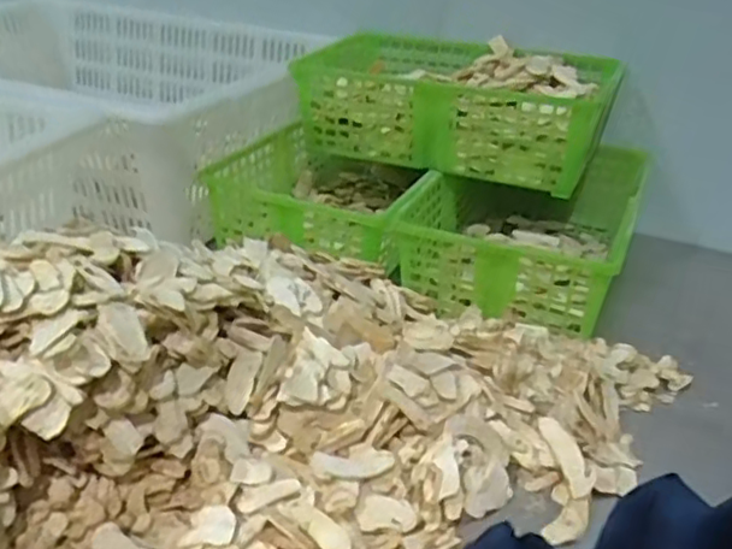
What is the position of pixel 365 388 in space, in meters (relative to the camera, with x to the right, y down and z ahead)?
(0.000, 0.085, 0.563)

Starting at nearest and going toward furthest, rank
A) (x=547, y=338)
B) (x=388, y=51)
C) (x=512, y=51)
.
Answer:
(x=547, y=338)
(x=512, y=51)
(x=388, y=51)

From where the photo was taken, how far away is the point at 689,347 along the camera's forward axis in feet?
2.418

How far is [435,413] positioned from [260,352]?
0.137 m

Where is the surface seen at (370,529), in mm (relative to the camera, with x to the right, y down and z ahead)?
(3, 170, 503)

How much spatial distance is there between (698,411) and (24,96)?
2.261 feet

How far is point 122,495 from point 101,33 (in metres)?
0.913

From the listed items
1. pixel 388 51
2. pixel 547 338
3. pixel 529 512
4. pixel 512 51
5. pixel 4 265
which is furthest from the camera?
pixel 388 51

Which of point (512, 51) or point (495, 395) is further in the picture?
point (512, 51)

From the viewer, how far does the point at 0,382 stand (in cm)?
43.1

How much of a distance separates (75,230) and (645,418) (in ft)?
1.589

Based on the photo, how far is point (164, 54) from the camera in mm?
1168

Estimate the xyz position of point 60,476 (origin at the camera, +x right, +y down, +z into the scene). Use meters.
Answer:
(-0.194, 0.128, 0.480)

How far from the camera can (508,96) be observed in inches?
30.32

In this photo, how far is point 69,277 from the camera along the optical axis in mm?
476

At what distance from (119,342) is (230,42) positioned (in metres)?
0.764

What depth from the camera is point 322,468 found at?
51.4 cm

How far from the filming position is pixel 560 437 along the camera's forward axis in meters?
0.560

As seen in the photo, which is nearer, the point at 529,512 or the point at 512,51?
the point at 529,512

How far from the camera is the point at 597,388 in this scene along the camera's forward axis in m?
0.614

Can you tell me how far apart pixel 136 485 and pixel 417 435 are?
0.654 feet

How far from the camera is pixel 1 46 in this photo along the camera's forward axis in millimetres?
1174

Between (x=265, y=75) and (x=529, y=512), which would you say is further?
(x=265, y=75)
